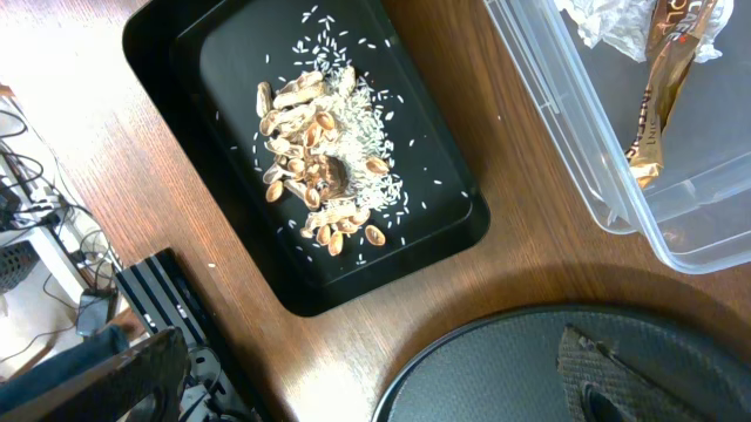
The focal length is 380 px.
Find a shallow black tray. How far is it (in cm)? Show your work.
Position in the image: (200, 45)
Endpoints: (205, 181), (413, 68)
Size in the image = √((413 − 205)² + (181 − 68)²) = 237 px
True size ≈ 19.1 cm
Distance from the camera = focal length × true size / size in the image = 380 × 19.1 / 237 = 30.6 cm
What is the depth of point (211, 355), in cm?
36.7
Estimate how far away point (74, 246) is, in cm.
145.7
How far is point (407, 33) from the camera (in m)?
0.288
